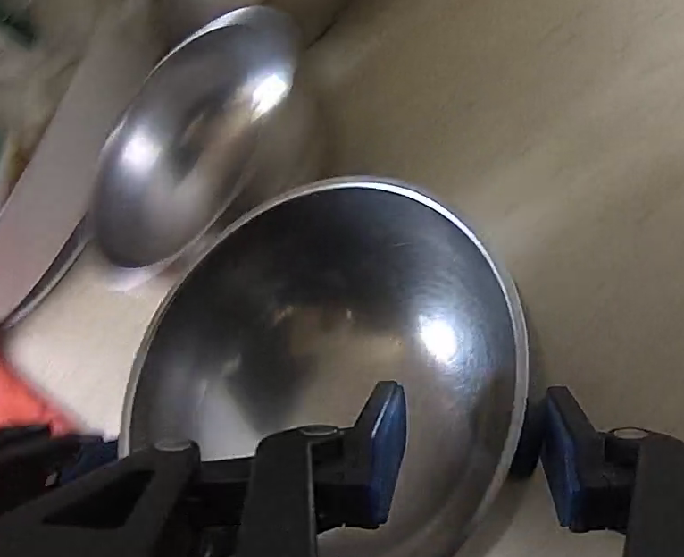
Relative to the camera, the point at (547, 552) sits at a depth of 164 mm.
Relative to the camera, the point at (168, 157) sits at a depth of 274 mm.
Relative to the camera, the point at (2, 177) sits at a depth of 328 mm.
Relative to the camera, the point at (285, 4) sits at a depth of 290 mm.
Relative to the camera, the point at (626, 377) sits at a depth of 170 mm.
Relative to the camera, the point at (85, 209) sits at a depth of 361 mm.
